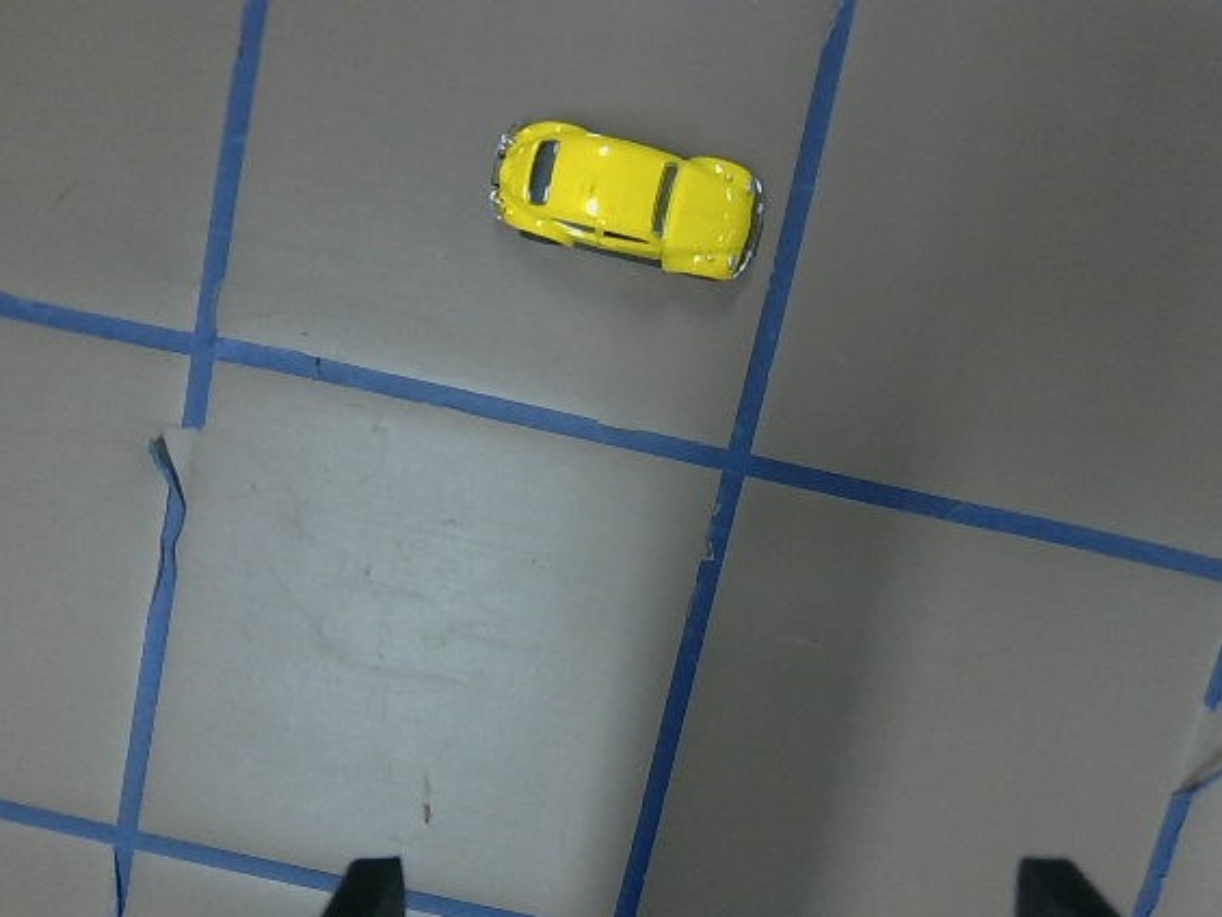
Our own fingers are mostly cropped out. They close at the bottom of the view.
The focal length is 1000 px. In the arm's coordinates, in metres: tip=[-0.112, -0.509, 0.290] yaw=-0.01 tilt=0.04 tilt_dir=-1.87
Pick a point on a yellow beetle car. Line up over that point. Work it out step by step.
Yellow beetle car: pixel (567, 184)
Where the gripper would land: (660, 552)
Error right in the picture ≈ -0.037 m
Error up in the picture ≈ 0.156 m
Picture right, in the arm's axes = (cos(yaw), sin(yaw)) = (cos(-0.01), sin(-0.01)) = (1.000, -0.010)
Picture up, in the arm's axes = (-sin(yaw), cos(yaw)) = (0.010, 1.000)
Move = error right · picture right + error up · picture up = -0.037 · (1.000, -0.010) + 0.156 · (0.010, 1.000) = (-0.035, 0.156) m
Goal = tip + move = (-0.112, -0.509) + (-0.035, 0.156) = (-0.147, -0.353) m
Distance to move = √((-0.035)² + 0.156²) = 0.160 m
Lined up to begin with (within 0.02 m)? 0.160 ≥ 0.02, so no
